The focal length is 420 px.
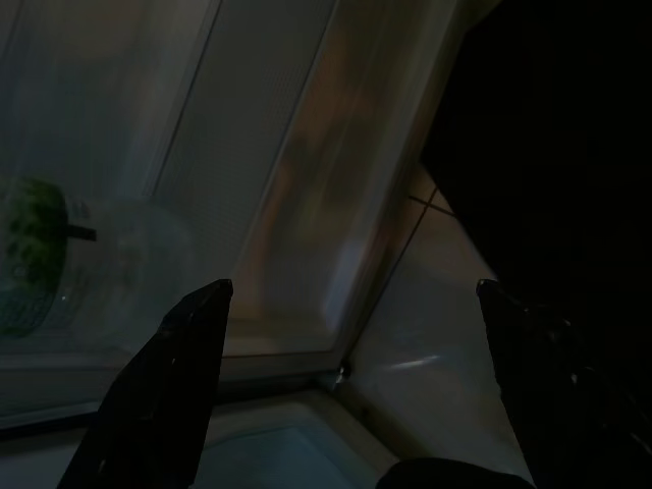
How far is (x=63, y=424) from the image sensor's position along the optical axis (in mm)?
265

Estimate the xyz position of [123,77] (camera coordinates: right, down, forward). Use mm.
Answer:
(-124, -99, 252)

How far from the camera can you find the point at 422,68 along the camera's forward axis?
1.664 ft

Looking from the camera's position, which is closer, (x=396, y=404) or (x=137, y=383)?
(x=137, y=383)

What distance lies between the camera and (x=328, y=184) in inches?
19.15

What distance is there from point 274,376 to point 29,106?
31.8 centimetres

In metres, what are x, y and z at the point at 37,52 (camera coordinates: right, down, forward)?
(-0.151, -0.098, 0.215)

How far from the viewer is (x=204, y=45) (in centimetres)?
25.8

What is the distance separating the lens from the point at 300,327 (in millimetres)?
456

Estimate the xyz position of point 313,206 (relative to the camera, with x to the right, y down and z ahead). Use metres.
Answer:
(-0.019, -0.041, 0.480)

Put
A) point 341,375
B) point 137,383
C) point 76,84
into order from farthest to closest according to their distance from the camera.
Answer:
point 341,375 → point 76,84 → point 137,383

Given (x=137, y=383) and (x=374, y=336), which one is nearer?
(x=137, y=383)

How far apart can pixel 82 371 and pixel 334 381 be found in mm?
337

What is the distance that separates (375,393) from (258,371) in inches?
7.20

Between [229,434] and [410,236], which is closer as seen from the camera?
[229,434]

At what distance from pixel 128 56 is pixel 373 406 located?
45.3 cm

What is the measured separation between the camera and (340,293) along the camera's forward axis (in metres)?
0.50

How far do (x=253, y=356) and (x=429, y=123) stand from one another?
35.9cm

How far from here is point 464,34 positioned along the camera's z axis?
0.54 m

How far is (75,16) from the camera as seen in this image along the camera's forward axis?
0.738 feet

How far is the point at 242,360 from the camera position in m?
0.38

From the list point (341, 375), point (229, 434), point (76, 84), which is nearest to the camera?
point (76, 84)

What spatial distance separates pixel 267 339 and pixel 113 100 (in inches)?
9.89
